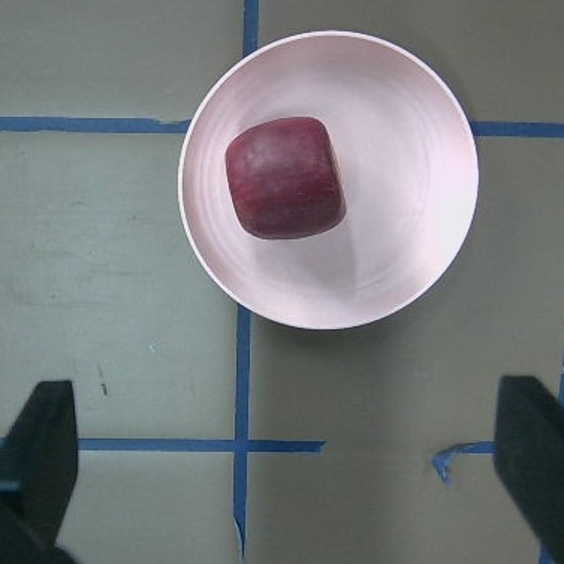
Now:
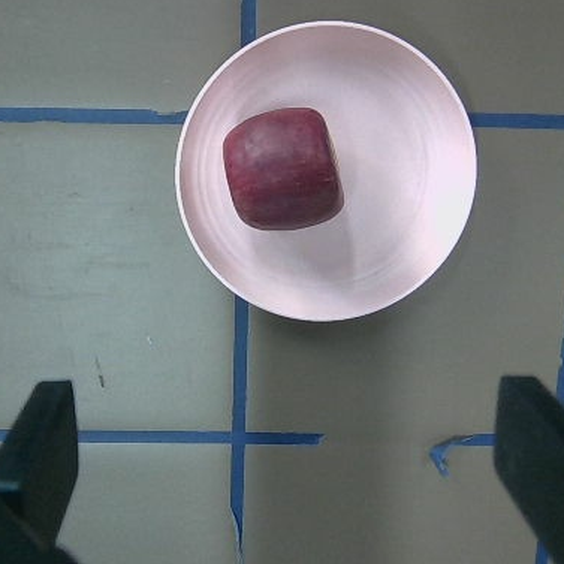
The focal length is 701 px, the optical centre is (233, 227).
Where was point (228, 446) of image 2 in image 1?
[230, 454]
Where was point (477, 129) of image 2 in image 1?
[479, 138]
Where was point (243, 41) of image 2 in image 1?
[244, 50]
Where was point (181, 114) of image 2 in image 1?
[184, 123]
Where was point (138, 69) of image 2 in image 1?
[140, 79]
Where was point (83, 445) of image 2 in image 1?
[85, 451]
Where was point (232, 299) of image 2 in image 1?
[234, 308]
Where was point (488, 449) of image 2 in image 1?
[489, 456]
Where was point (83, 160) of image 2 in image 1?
[85, 169]
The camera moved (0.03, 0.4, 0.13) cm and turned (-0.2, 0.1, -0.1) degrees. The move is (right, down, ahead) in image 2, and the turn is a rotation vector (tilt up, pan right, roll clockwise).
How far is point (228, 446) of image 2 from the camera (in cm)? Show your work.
Same point in image 1: (230, 454)
Lens distortion: small
Corrected for the turn = (230, 454) rotated by (0.2, -0.1, 0.1) degrees = (228, 451)
Parallax in y = 451 − 446 = 5 px, too small to triangulate
Estimated depth ≈ 52.8 cm
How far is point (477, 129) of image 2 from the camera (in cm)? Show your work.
Same point in image 1: (479, 138)
Lens distortion: small
Corrected for the turn = (479, 138) rotated by (0.2, -0.1, 0.1) degrees = (478, 136)
Parallax in y = 136 − 129 = 7 px, too small to triangulate
Estimated depth ≈ 48.0 cm
